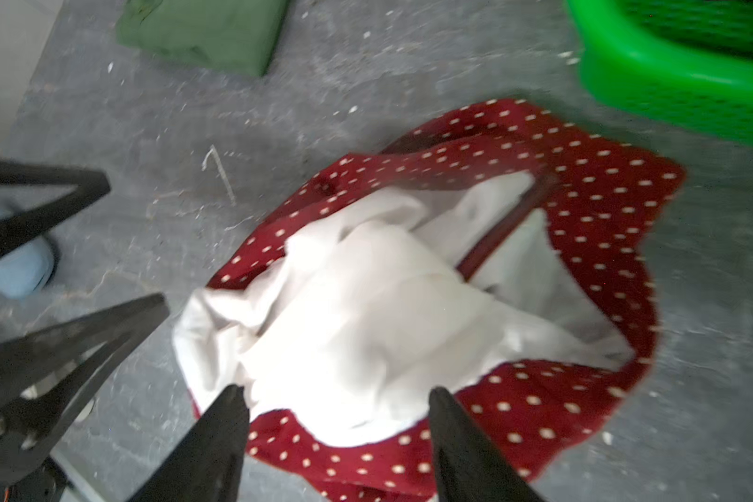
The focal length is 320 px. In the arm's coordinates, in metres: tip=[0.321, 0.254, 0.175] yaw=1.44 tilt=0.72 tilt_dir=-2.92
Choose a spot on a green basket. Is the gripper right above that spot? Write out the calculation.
Green basket: pixel (670, 64)
Going straight down, the gripper lands at: (372, 365)
Offset right in the image ≈ 0.134 m
Offset up in the image ≈ 0.124 m
Image right, in the arm's axes = (cos(yaw), sin(yaw)) = (cos(1.44), sin(1.44)) = (0.130, 0.991)
Image up, in the arm's axes = (-sin(yaw), cos(yaw)) = (-0.991, 0.130)
Move = offset right × image right + offset up × image up = 0.134 × (0.130, 0.991) + 0.124 × (-0.991, 0.130) = (-0.105, 0.149) m
Goal = tip + move = (0.321, 0.254) + (-0.105, 0.149) = (0.216, 0.403) m
Distance to move = √((-0.105)² + 0.149²) = 0.182 m
Lined up (within 0.02 m)? 0.182 ≥ 0.02, so no
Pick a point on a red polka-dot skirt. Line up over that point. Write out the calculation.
Red polka-dot skirt: pixel (539, 405)
Going straight down, the gripper lands at: (372, 365)
Offset right in the image ≈ 0.068 m
Offset up in the image ≈ -0.014 m
Image right, in the arm's axes = (cos(yaw), sin(yaw)) = (cos(1.44), sin(1.44)) = (0.130, 0.991)
Image up, in the arm's axes = (-sin(yaw), cos(yaw)) = (-0.991, 0.130)
Move = offset right × image right + offset up × image up = 0.068 × (0.130, 0.991) + (-0.014) × (-0.991, 0.130) = (0.023, 0.066) m
Goal = tip + move = (0.321, 0.254) + (0.023, 0.066) = (0.344, 0.320) m
Distance to move = √(0.023² + 0.066²) = 0.070 m
Lined up to begin with (within 0.02 m)? 0.070 ≥ 0.02, so no
